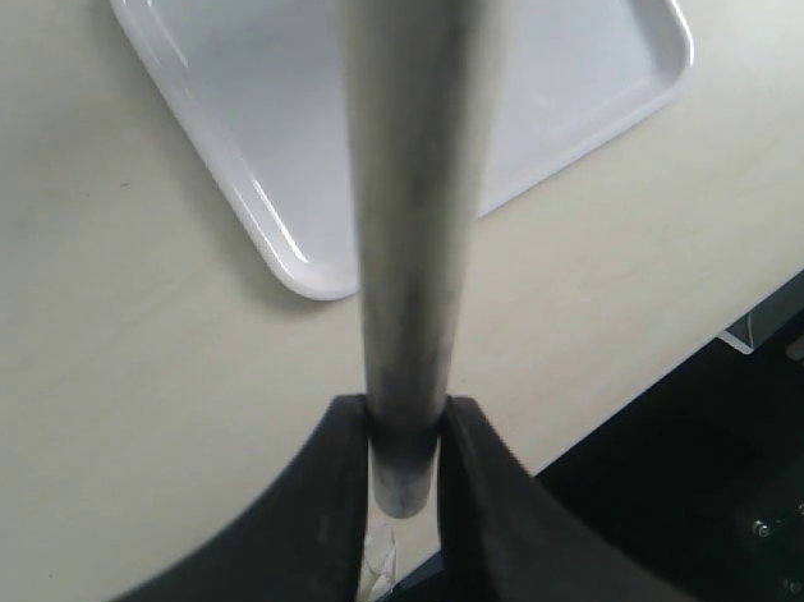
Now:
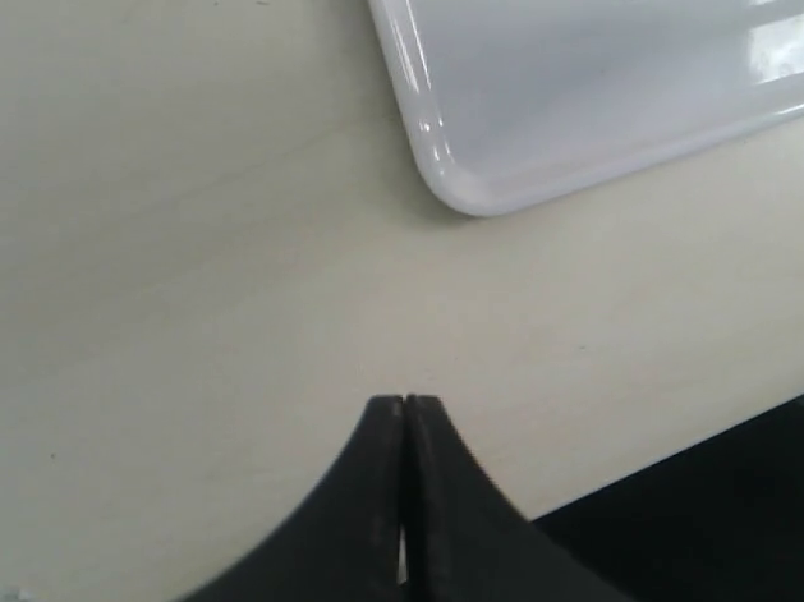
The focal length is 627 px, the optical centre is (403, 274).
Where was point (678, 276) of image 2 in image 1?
[528, 302]
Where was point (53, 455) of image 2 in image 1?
[49, 576]
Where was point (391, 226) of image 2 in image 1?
[274, 326]
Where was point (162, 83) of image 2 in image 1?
[60, 268]
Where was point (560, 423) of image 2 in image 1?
hidden
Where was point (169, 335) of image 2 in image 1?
[115, 460]
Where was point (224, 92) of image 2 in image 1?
[110, 261]
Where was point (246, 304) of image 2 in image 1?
[171, 420]
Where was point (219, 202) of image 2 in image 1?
[128, 346]
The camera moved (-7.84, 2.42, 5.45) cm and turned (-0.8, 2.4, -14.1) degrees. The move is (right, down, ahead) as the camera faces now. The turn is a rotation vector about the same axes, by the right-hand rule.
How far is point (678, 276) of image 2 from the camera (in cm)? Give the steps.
In image 1: (528, 302)
Lens distortion: small
Without the rotation = (528, 302) rotated by (0.8, -2.4, 14.1) degrees = (492, 319)
Parallax in x = 492 - 678 = -186 px
Pixels from centre = 492 - 403 = 89 px
Depth = (focal length · move right - pixels from centre · move ahead) / parallax = (627 · (-7.84) - 89 · 5.45) / (-186) = (-4915.68 - 485.05) / (-186) = -5400.73 / (-186) = 29.0 cm
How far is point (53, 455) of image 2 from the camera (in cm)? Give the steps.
In image 1: (49, 576)
Lens distortion: small
Without the rotation = (49, 576) rotated by (0.8, -2.4, 14.1) degrees = (-48, 473)
Parallax in x = -48 - 53 = -101 px
Pixels from centre = -48 - 403 = -451 px
Depth = (focal length · move right - pixels from centre · move ahead) / parallax = (627 · (-7.84) - (-451) · 5.45) / (-101) = (-4915.68 - (-2457.95)) / (-101) = -2457.73 / (-101) = 24.3 cm
